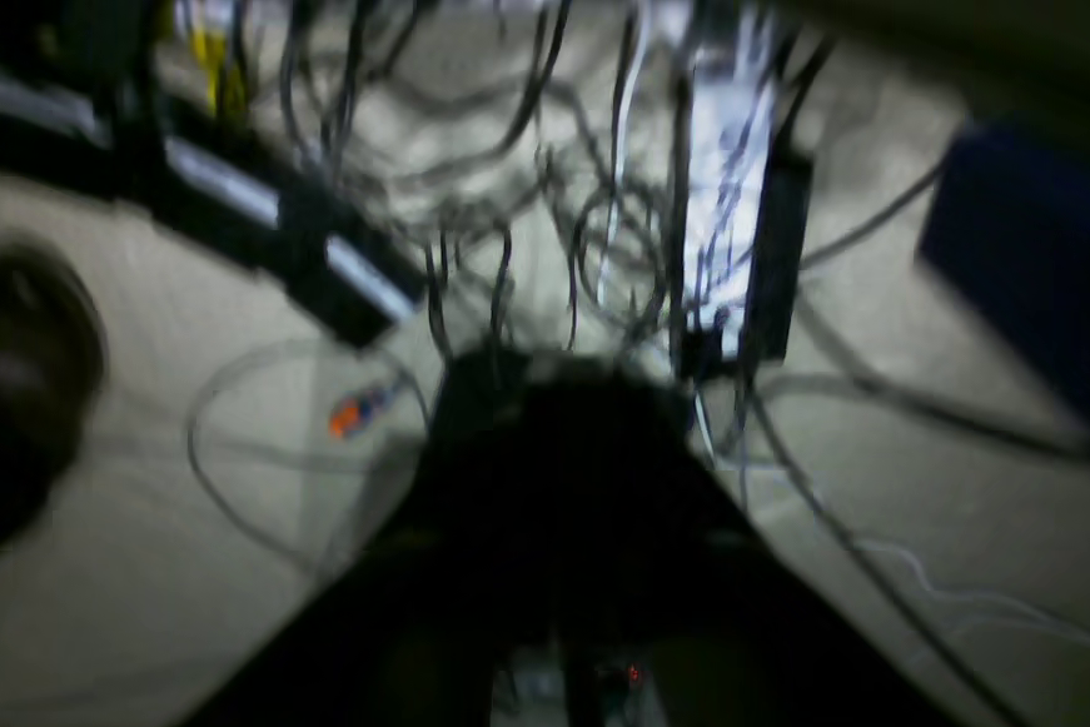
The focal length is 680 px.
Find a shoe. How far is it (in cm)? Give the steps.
Pixel: (36, 342)
Opposite edges: (20, 442), (52, 249)
Span in the image = √((52 - 20)² + (442 - 249)²) = 196 px
True span ≈ 19.1 cm
Depth = focal length · true span / span in the image = 680 · 19.1 / 196 = 66.3 cm
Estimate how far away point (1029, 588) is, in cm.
105.4
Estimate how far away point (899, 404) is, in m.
0.837
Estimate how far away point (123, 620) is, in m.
0.886
